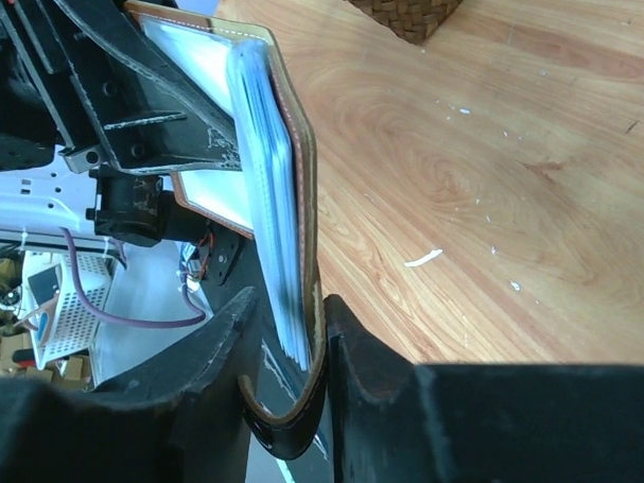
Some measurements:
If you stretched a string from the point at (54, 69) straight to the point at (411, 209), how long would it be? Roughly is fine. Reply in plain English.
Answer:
My estimate is 243 mm.
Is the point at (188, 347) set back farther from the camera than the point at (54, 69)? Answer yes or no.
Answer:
No
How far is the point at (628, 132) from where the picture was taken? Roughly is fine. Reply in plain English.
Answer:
Maybe 239 mm.
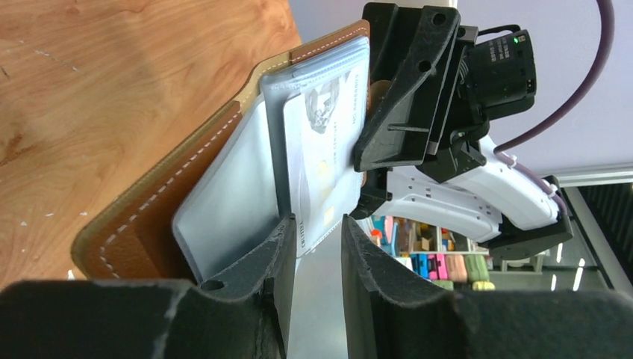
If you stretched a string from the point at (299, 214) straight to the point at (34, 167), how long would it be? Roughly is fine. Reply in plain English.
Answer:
My estimate is 184 mm.
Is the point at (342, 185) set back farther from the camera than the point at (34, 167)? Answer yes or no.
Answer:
No
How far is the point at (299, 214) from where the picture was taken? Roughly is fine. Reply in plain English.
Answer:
Maybe 143 mm.
